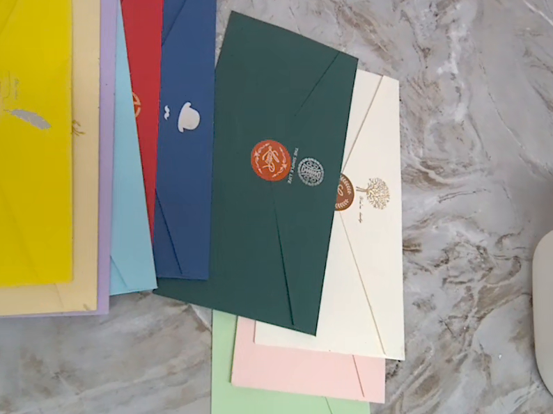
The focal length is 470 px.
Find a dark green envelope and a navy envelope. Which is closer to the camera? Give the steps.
Dark green envelope: pixel (282, 76), depth ≈ 36.8 cm
Navy envelope: pixel (184, 166), depth ≈ 32.1 cm
Depths: 32.1 < 36.8
Closer to the camera: navy envelope
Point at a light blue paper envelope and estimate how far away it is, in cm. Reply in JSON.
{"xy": [133, 250], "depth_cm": 28.8}
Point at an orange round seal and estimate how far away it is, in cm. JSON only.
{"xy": [272, 158], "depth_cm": 34.5}
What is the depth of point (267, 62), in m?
0.37
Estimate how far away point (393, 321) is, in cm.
34.4
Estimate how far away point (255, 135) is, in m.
0.35
